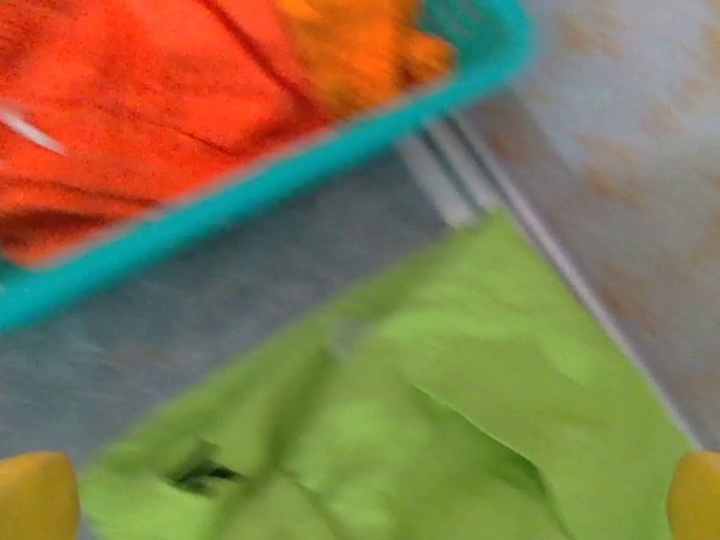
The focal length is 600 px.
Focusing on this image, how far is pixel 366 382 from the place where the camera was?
299mm

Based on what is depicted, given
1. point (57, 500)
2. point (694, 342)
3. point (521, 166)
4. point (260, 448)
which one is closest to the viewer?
point (57, 500)

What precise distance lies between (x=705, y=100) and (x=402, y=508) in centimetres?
24.1

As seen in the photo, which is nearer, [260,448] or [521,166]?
[260,448]

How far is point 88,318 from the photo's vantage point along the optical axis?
0.334 meters

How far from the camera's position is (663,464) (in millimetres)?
312

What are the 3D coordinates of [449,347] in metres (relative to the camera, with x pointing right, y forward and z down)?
(0.046, 0.313, 0.040)

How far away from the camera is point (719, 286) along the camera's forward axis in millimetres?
327

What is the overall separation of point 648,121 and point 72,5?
12.16 inches

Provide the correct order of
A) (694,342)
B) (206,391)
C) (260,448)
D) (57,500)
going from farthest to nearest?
1. (694,342)
2. (206,391)
3. (260,448)
4. (57,500)

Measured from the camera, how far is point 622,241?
0.379 m

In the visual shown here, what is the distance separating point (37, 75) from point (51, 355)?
145mm

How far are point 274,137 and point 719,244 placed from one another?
0.246 m

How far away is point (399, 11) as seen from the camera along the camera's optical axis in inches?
13.02

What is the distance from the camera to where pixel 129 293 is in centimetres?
34.1

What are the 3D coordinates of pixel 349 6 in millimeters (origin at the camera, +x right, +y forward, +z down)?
(-6, 311, -138)

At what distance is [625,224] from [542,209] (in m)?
0.070

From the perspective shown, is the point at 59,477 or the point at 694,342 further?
the point at 694,342

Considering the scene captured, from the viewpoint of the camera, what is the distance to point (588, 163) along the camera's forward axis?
372 millimetres

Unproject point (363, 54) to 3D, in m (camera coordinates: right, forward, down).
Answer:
(0.002, 0.323, -0.117)

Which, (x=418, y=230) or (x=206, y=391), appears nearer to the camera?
(x=206, y=391)

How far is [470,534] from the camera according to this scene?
0.282 m

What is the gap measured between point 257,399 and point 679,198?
0.250 m
